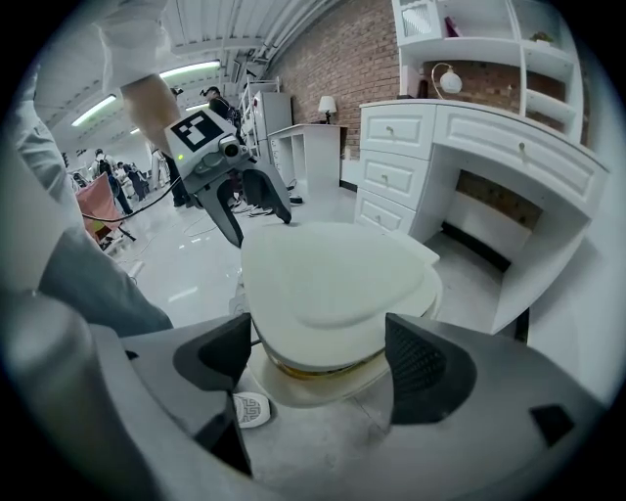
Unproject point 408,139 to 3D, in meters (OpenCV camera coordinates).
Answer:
(0.384, -0.433, 0.472)

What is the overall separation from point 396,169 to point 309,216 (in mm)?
771

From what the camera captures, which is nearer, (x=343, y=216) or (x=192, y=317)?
(x=192, y=317)

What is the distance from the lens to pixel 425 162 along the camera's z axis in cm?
45.4

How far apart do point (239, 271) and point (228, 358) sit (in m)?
0.793

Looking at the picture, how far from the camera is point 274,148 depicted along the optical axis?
2.057m

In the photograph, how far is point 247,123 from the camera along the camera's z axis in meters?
2.783

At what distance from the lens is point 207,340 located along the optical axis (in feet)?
0.169

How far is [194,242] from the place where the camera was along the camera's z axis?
3.280 feet

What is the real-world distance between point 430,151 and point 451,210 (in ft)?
2.394

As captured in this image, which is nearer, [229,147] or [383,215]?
[229,147]

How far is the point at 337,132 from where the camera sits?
1455 millimetres

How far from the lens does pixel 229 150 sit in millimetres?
158

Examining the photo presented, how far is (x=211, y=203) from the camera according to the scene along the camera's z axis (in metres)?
0.156

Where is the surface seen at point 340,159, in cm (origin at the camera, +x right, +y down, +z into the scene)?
(32.8, -108.5, 170.7)

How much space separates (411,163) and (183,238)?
5.498 ft

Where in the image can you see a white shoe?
(245, 410)

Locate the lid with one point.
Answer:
(333,278)

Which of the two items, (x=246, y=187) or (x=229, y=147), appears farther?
(x=246, y=187)
